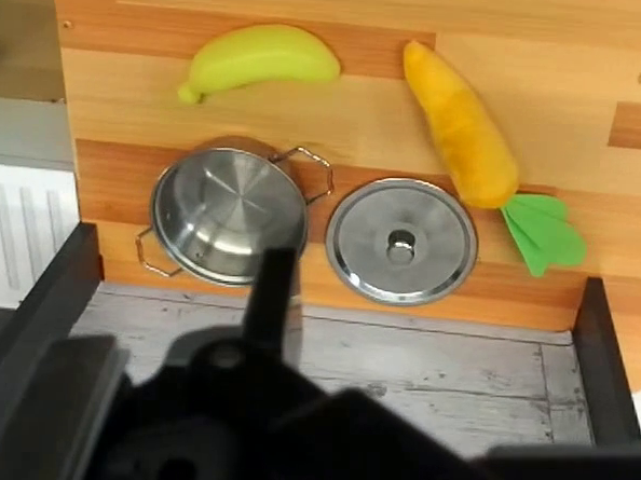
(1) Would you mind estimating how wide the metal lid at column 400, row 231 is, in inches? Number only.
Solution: 3.8
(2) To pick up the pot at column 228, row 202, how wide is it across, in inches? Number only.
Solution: 3.9
